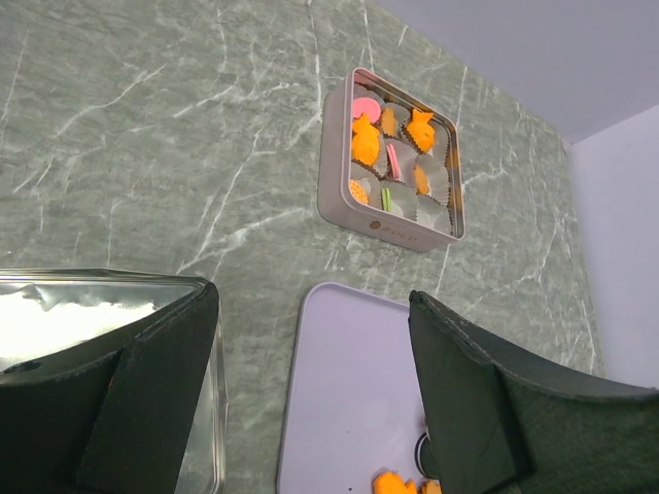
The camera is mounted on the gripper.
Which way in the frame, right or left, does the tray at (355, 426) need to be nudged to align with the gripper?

left

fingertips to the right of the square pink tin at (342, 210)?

no

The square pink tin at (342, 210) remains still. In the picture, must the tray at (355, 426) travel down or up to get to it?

up

